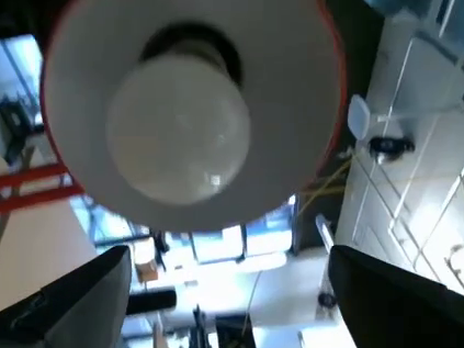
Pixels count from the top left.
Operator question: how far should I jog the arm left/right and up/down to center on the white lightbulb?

2 centimetres left; 3 centimetres up.

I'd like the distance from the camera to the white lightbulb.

12 centimetres.

